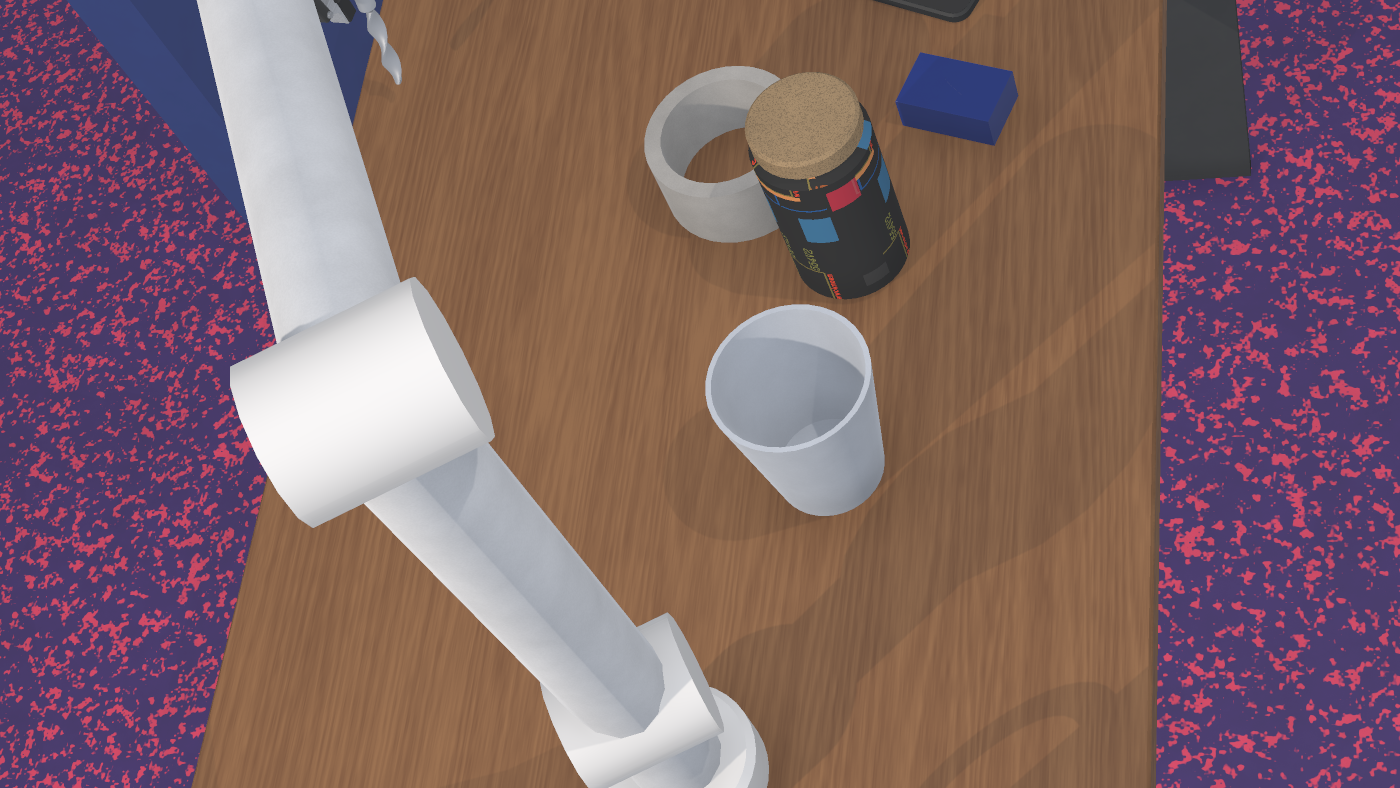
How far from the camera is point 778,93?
112.9cm

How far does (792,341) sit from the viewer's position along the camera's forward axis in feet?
3.677

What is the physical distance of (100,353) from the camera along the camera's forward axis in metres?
2.555

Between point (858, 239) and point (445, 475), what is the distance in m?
0.479

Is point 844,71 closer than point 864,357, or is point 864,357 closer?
point 864,357

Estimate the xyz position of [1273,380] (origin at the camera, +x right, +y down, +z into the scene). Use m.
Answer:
(0.578, -0.014, 2.102)

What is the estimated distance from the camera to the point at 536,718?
3.724 ft

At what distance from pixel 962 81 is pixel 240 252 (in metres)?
1.518

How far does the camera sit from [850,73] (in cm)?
129.8

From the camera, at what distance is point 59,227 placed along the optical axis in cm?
268.1

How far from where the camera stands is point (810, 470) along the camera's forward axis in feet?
3.554

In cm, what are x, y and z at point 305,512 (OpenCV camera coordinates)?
(-13.2, 4.0, 69.7)

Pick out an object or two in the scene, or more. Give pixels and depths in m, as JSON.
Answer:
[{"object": "block", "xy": [957, 98], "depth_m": 1.234}]

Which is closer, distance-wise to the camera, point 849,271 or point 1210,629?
point 849,271

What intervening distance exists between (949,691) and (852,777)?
0.067 m

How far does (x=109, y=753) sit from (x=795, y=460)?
1425 millimetres

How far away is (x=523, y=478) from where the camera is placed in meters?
1.215

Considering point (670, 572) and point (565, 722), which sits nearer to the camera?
point (565, 722)
